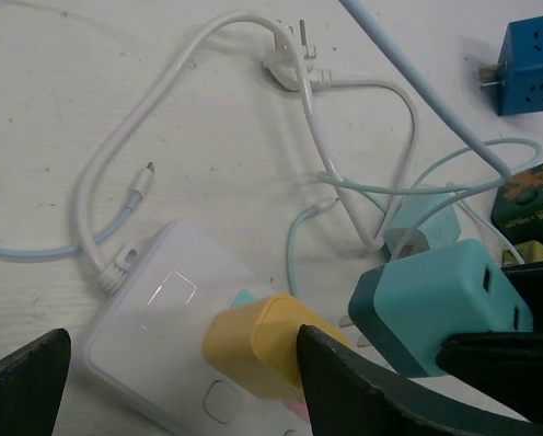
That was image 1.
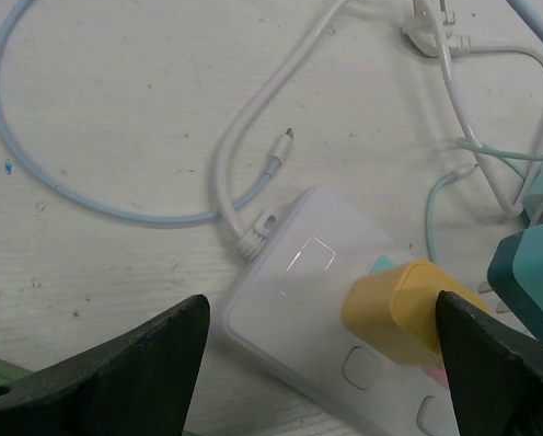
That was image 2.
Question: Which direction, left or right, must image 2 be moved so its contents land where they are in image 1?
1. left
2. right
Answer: 1. left

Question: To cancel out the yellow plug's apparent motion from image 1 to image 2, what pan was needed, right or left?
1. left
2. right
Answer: 2. right

